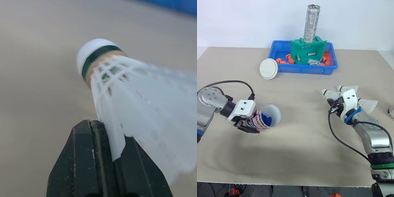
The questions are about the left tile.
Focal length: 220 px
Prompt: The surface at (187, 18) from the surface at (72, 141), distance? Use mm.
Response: Somewhere around 217 mm.

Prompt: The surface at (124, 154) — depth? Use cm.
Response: Approximately 6.6 cm.

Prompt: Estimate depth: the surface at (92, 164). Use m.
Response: Depth: 0.062 m.

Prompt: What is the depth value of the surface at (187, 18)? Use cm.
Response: The surface at (187, 18) sits about 23.7 cm away.

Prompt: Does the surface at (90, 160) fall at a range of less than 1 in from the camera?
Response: No.

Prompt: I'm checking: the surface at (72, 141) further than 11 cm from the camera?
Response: No.

